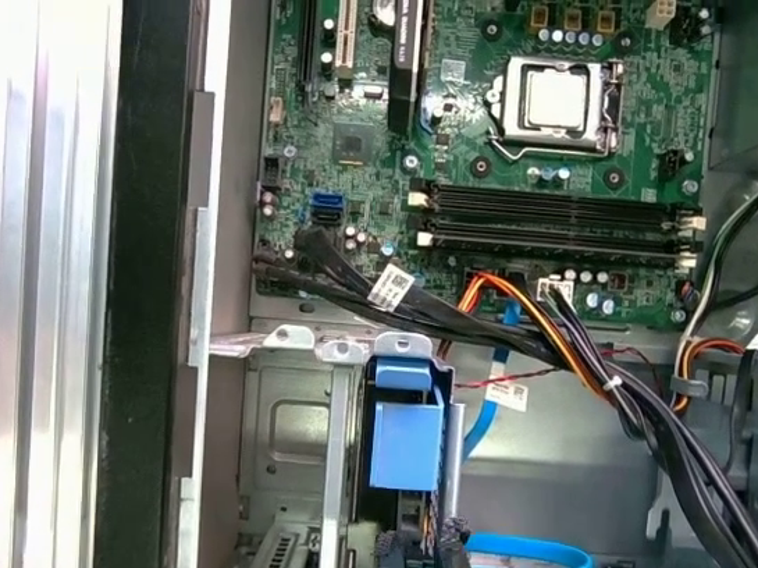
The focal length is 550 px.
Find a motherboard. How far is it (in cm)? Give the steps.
Pixel: (518, 139)
Endpoints: (264, 143), (702, 165)
Size in the image = sqrt((702 - 264)^2 + (165 - 143)^2) = 439 px
Physical size ≈ 24.3 cm
Depth = focal length * physical size / size in the image = 550 * 24.3 / 439 = 30.4 cm
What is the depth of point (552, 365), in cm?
26.2
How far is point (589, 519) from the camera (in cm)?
33.1
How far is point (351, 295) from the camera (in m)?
0.246
